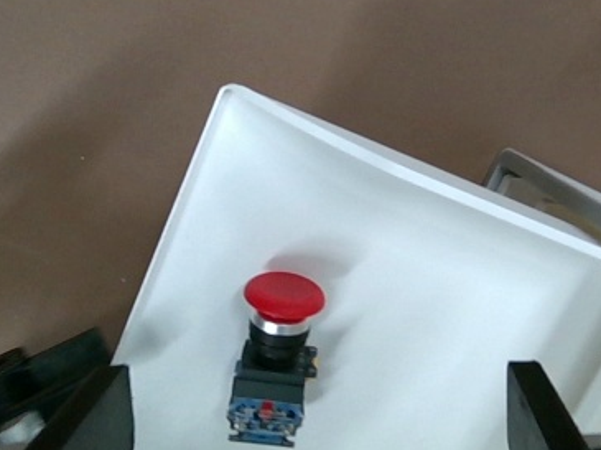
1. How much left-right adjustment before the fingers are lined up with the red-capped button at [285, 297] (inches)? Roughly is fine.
Left: 1 inch
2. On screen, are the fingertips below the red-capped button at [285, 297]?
Yes
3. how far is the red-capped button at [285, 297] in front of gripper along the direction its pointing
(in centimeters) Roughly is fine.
Roughly 13 centimeters
